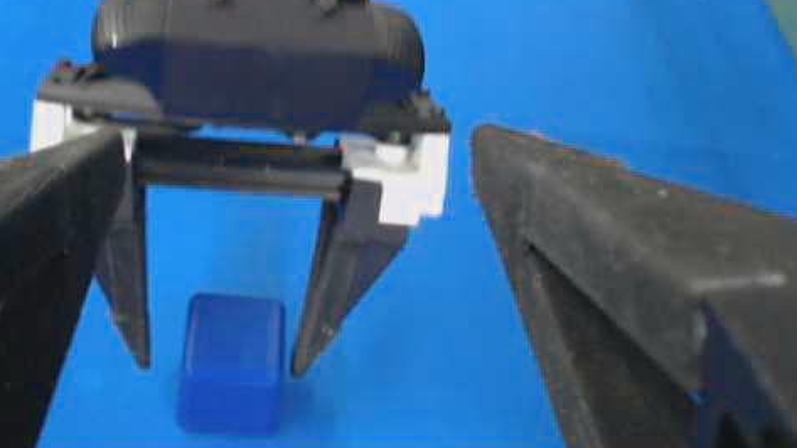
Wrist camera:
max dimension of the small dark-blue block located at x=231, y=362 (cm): 5
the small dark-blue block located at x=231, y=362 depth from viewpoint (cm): 41
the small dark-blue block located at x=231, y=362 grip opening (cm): 4
